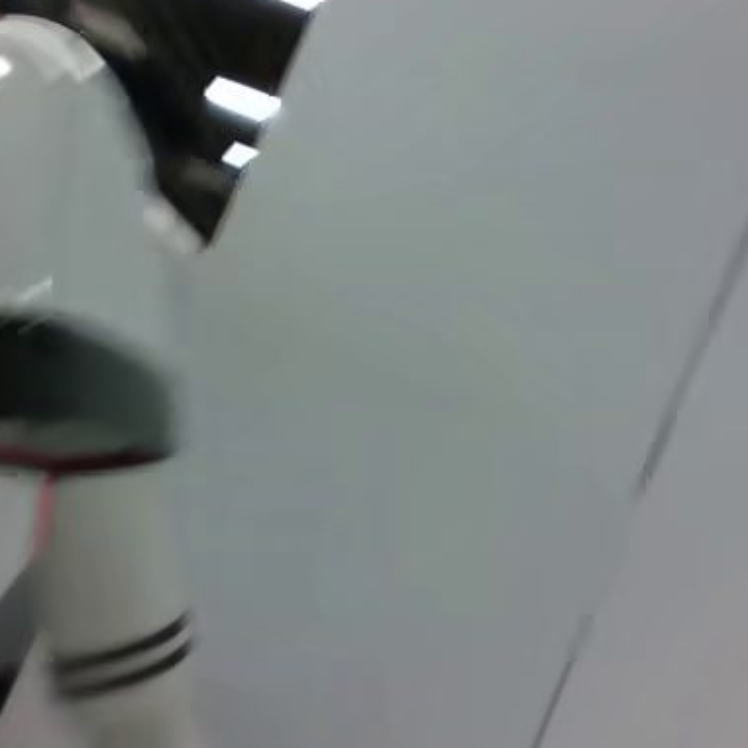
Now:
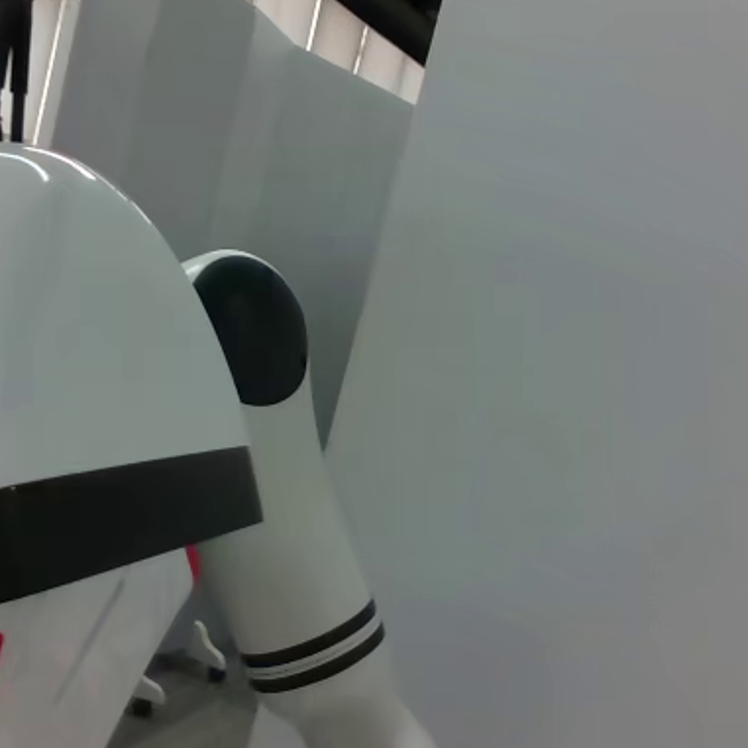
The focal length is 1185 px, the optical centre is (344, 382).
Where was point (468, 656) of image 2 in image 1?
[206, 732]
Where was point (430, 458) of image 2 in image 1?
[198, 529]
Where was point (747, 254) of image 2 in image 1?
[512, 373]
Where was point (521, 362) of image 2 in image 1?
[299, 445]
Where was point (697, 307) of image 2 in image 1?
[465, 414]
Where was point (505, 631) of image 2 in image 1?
[248, 707]
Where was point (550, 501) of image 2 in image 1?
[310, 581]
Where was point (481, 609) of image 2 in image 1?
[227, 684]
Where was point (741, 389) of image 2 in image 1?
[494, 493]
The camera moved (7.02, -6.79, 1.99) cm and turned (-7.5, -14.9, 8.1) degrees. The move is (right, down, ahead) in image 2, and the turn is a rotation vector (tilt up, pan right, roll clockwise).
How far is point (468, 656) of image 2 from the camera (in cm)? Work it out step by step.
Same point in image 1: (206, 732)
Lens distortion: small
With the camera's turn undone = (206, 732) rotated by (7.5, 14.9, -8.1) degrees = (554, 564)
Parallax in y = 564 - 656 = -92 px
Pixels from centre = 564 - 382 = 182 px
Depth = (focal length * move down - pixels from centre * move ahead) / parallax = (1185 * (-6.79) - 182 * 1.99) / (-92) = (-8046.15 - 362.18) / (-92) = -8408.33 / (-92) = 91.4 cm
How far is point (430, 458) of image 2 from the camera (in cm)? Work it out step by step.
Same point in image 1: (198, 529)
Lens distortion: small
With the camera's turn undone = (198, 529) rotated by (7.5, 14.9, -8.1) degrees = (518, 370)
Parallax in x = 518 - 430 = 88 px
Pixels from centre = 518 - 344 = 174 px
Depth = (focal length * move right - pixels from centre * move ahead) / parallax = (1185 * 7.02 - 174 * 1.99) / 88 = (8318.7 - 346.26) / 88 = 7972.44 / 88 = 90.6 cm
